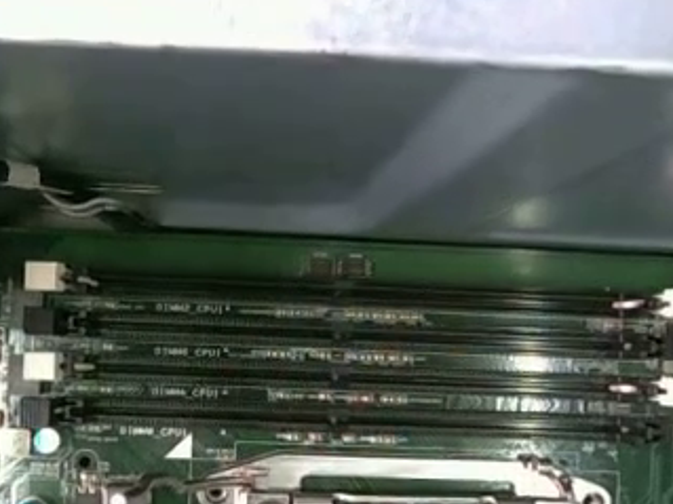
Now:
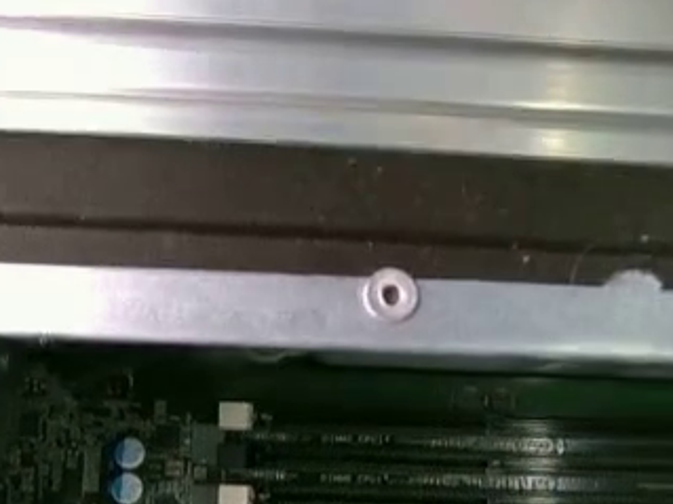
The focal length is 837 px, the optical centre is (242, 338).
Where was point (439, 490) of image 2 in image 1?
[284, 364]
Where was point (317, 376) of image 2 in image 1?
[151, 239]
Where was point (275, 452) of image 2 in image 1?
[100, 321]
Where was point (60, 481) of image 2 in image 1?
out of view
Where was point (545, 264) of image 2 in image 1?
out of view
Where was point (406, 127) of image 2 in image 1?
out of view
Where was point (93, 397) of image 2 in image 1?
out of view
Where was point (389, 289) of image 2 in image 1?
out of view
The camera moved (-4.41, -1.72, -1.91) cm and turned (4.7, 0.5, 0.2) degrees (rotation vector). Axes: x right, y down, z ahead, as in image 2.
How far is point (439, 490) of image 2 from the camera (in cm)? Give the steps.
In image 1: (284, 364)
Lens distortion: small
Without the rotation = (284, 364) rotated by (-4.7, -0.5, -0.2) degrees = (277, 433)
Parallax in x = 277 - 439 = -162 px
Pixels from centre = 277 - 242 = 35 px
Depth = (focal length * move right - pixels from centre * move ahead) / parallax = (837 * (-4.41) - 35 * (-1.91)) / (-162) = (-3691.17 - (-66.85)) / (-162) = -3624.32 / (-162) = 22.4 cm
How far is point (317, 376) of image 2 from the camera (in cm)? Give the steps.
In image 1: (151, 239)
Lens distortion: small
Without the rotation = (151, 239) rotated by (-4.7, -0.5, -0.2) degrees = (144, 308)
Parallax in x = 144 - 317 = -173 px
Pixels from centre = 144 - 242 = -98 px
Depth = (focal length * move right - pixels from centre * move ahead) / parallax = (837 * (-4.41) - (-98) * (-1.91)) / (-173) = (-3691.17 - 187.18) / (-173) = -3878.35 / (-173) = 22.4 cm
